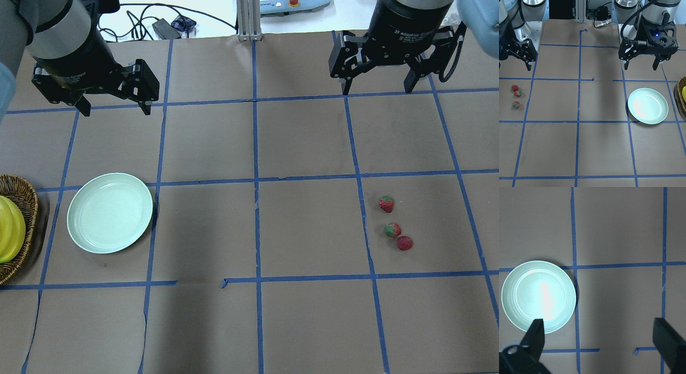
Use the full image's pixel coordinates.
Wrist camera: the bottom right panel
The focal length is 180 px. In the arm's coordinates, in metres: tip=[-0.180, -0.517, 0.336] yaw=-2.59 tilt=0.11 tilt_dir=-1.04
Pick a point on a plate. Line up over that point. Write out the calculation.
Plate: pixel (538, 297)
Where the gripper would land: (592, 282)
Offset right in the image ≈ -0.147 m
Offset up in the image ≈ -0.039 m
Image right, in the arm's axes = (cos(yaw), sin(yaw)) = (cos(-2.59), sin(-2.59)) = (-0.852, -0.524)
Image up, in the arm's axes = (-sin(yaw), cos(yaw)) = (0.524, -0.852)
Move = offset right × image right + offset up × image up = -0.147 × (-0.852, -0.524) + (-0.039) × (0.524, -0.852) = (0.105, 0.110) m
Goal = tip + move = (-0.180, -0.517) + (0.105, 0.110) = (-0.075, -0.407) m
Distance to move = √(0.105² + 0.110²) = 0.152 m
Lined up before the move (within 0.02 m)? 0.152 ≥ 0.02, so no
